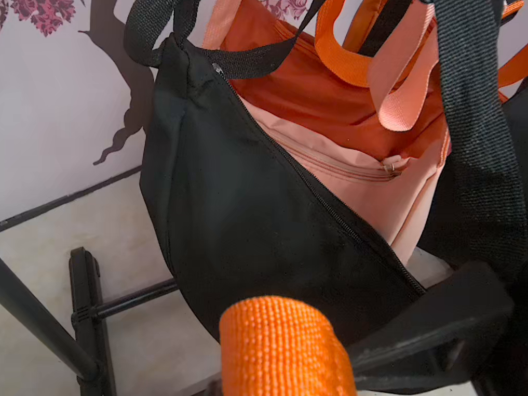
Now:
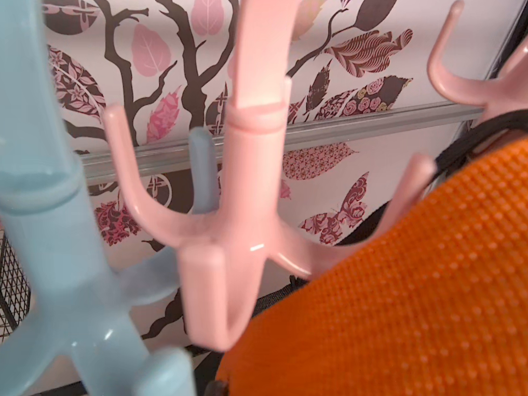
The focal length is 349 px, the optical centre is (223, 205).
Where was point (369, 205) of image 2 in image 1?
out of view
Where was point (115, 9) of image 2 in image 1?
out of view
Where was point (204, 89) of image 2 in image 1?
out of view
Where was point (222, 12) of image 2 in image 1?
out of view
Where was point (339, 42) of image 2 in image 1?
out of view
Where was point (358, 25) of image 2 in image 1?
out of view
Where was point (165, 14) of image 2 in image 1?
out of view
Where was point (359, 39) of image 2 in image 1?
out of view
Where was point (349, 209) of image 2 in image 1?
out of view
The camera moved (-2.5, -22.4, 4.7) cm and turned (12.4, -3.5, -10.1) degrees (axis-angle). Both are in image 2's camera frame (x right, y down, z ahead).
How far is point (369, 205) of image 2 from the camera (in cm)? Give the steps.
Match in image 1: out of view, so can't triangulate
Estimated depth ≈ 76.0 cm
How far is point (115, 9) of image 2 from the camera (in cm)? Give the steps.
Match in image 1: out of view, so can't triangulate
Estimated depth ≈ 38.0 cm
